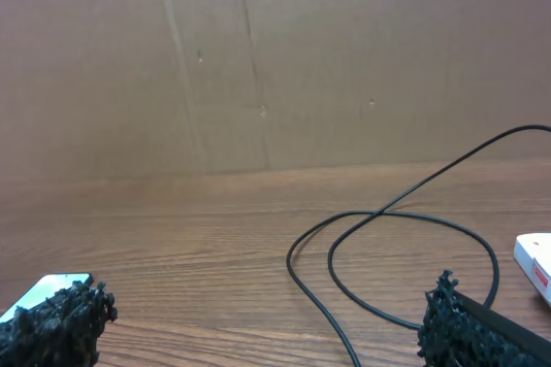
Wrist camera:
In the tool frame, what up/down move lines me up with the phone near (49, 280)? 0.224 m down
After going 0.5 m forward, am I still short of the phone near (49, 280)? Nope
